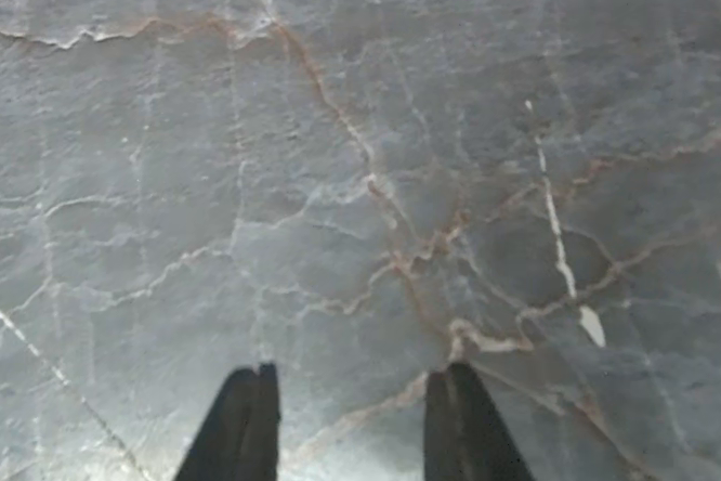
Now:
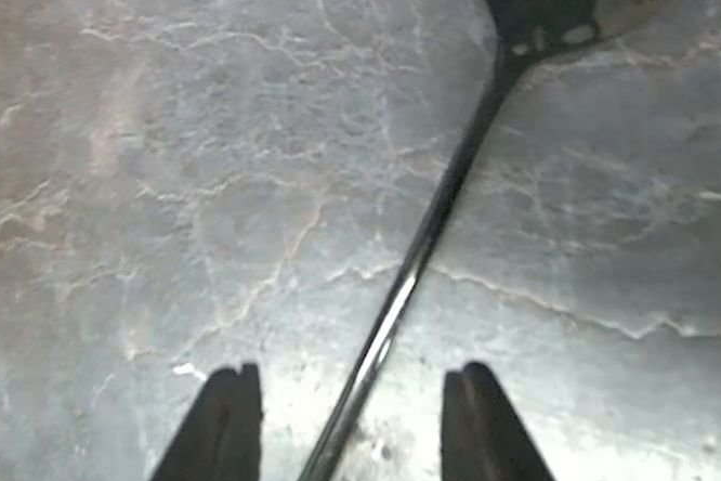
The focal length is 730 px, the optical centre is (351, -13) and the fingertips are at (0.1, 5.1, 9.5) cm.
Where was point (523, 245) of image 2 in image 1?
out of view
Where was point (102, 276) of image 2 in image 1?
out of view
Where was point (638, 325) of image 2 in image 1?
[68, 38]
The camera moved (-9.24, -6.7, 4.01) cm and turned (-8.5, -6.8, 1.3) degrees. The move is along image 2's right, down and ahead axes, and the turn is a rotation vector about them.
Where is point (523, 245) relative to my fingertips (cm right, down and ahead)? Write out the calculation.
Same point in image 1: out of view, so can't triangulate
Estimated depth ≈ 13.3 cm
Right of the camera ≈ 3.1 cm
Down from the camera ≈ 4.4 cm
Offset = (right, down, depth) - fingertips = (3.1, 4.4, 13.3) - (0.1, 5.1, 9.5) = (3.0, -0.7, 3.8) cm
Between the fingers? no
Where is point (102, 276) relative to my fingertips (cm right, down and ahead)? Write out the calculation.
Same point in image 1: out of view, so can't triangulate
Estimated depth ≈ 16.7 cm
Right of the camera ≈ -5.7 cm
Down from the camera ≈ 6.2 cm
Offset = (right, down, depth) - fingertips = (-5.7, 6.2, 16.7) - (0.1, 5.1, 9.5) = (-5.8, 1.1, 7.2) cm
Between the fingers? no
